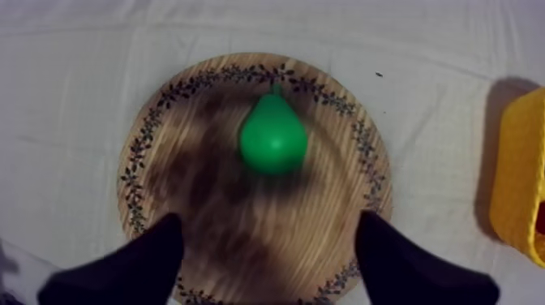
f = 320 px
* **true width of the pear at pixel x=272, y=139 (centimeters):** 6.2
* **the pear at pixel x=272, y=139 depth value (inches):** 10.8
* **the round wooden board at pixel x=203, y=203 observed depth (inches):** 13.1
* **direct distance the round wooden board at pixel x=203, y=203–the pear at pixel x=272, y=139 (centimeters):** 11.7
